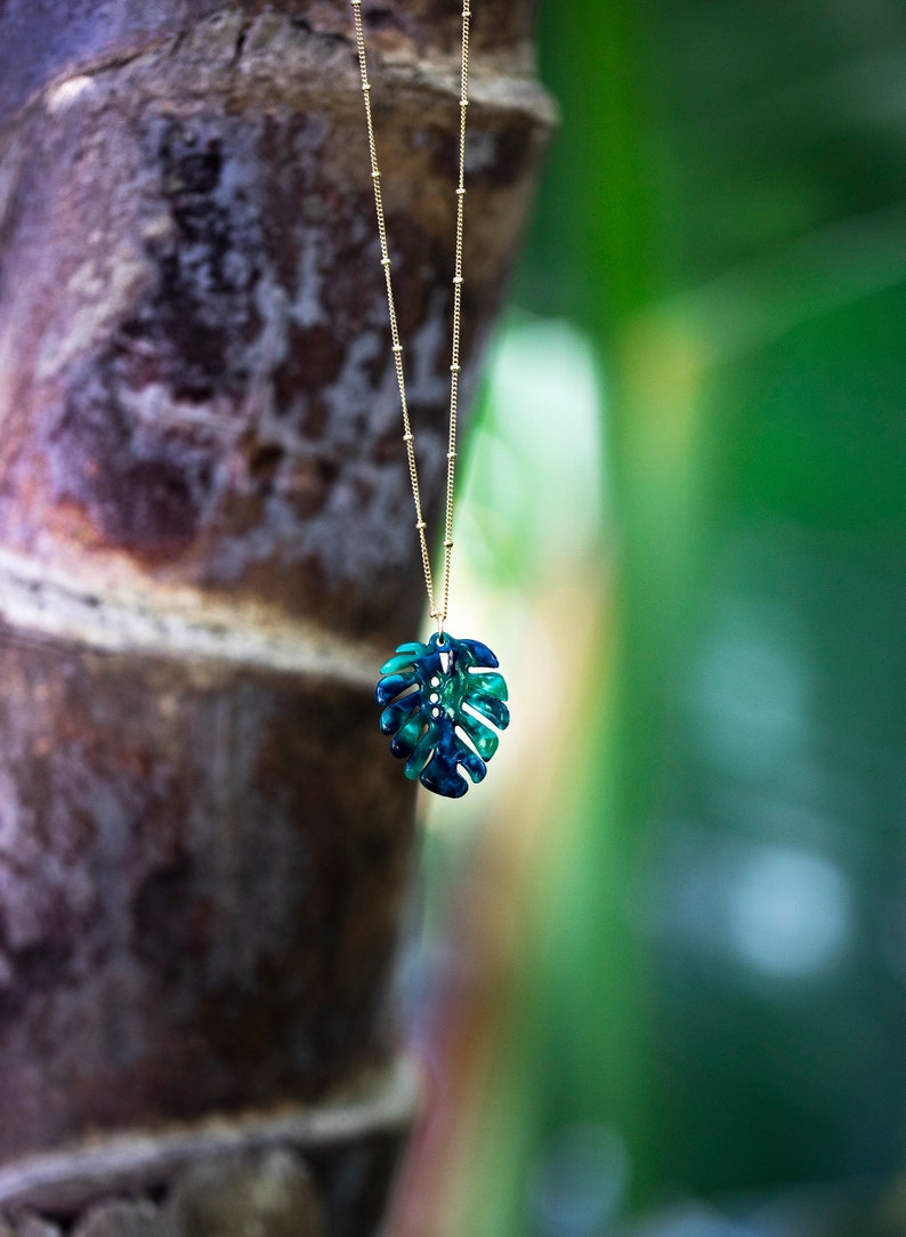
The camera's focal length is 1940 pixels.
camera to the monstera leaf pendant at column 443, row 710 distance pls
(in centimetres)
32.9 cm.
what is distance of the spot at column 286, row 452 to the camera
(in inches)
11.7 in.
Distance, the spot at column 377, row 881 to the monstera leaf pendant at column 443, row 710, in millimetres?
31 mm.
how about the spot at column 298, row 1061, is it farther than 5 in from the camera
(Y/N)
Y.
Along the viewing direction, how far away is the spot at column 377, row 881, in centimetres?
32.6 cm.
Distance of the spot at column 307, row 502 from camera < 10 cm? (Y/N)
N.
